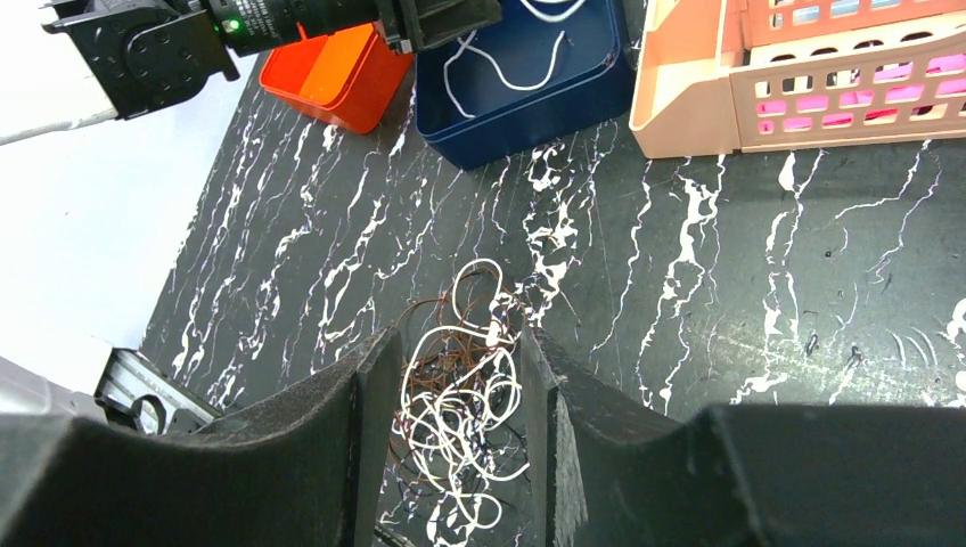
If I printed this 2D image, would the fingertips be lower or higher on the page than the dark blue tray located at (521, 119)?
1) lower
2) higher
1) lower

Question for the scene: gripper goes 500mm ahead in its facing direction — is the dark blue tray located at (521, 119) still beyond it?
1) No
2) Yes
1) No

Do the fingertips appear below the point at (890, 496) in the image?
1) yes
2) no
2) no

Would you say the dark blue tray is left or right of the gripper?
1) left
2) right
2) right

